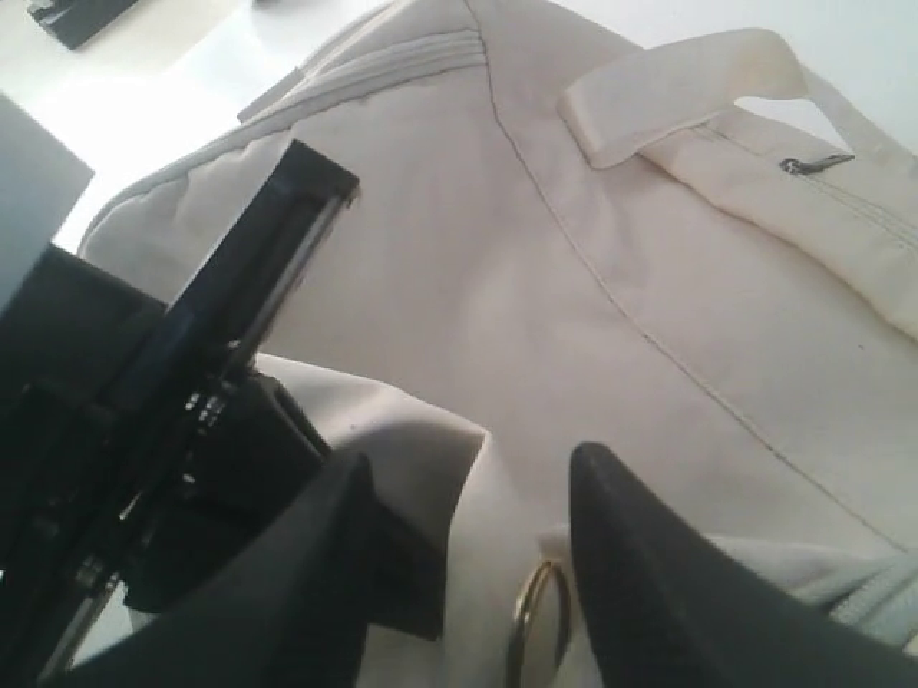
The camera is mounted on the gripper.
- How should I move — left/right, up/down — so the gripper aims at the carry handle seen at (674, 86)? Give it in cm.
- right 10.5 cm, up 5.6 cm
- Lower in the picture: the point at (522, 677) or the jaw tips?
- the point at (522, 677)
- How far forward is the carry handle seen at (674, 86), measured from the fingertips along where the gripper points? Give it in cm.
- 25.4 cm
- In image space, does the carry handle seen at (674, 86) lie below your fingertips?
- no
